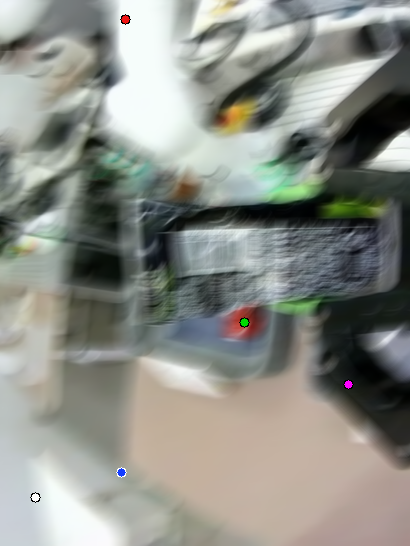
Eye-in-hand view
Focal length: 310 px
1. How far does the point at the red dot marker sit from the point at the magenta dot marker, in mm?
472 mm.
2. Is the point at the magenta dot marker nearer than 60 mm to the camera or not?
No.
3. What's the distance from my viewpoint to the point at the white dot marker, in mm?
1507 mm.
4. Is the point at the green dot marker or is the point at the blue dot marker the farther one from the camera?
The point at the blue dot marker.
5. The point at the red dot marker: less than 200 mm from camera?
No.
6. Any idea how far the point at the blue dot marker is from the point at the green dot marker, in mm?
2184 mm.
